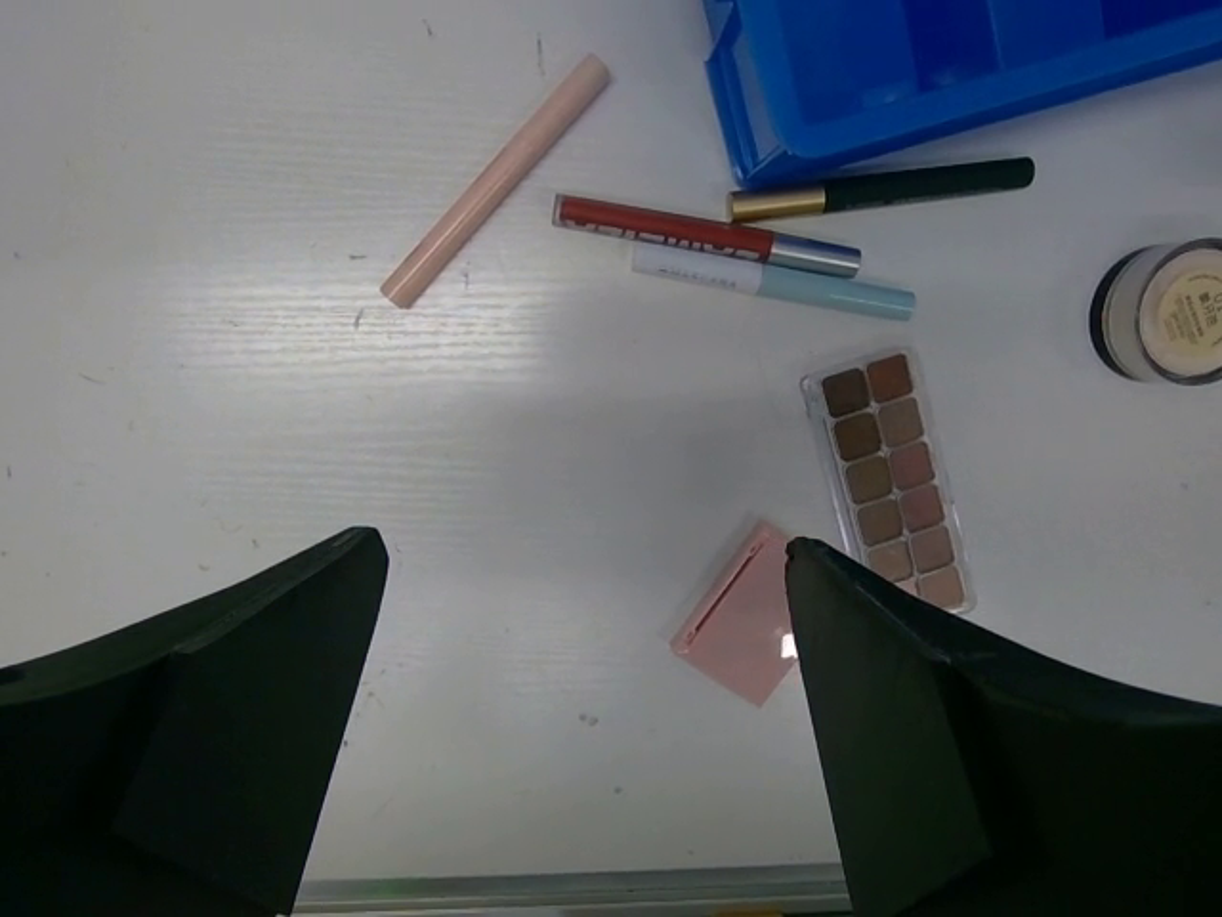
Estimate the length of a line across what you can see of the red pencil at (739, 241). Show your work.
Real size ≈ 13.2 cm
Edges: (554, 208), (860, 263)
Size in pixels = √((860 - 554)² + (263 - 208)²) = 311 px
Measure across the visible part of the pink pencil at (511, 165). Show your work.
Real size ≈ 13.1 cm
Edges: (390, 301), (603, 63)
Size in pixels = √((603 - 390)² + (301 - 63)²) = 319 px
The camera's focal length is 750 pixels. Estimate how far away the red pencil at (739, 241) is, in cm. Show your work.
Depth = focal length × real size / size in pixels = 750 × 13.2 / 311 = 31.8 cm
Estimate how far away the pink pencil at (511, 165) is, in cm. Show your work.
Depth = focal length × real size / size in pixels = 750 × 13.1 / 319 = 30.8 cm
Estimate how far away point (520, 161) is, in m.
0.310
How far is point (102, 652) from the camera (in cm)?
8.5
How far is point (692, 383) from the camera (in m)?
0.332
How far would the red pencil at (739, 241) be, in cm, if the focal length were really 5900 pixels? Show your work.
Depth = focal length × real size / size in pixels = 5900 × 13.2 / 311 = 250.4 cm
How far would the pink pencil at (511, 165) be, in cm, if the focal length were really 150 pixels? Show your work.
Depth = focal length × real size / size in pixels = 150 × 13.1 / 319 = 6.2 cm
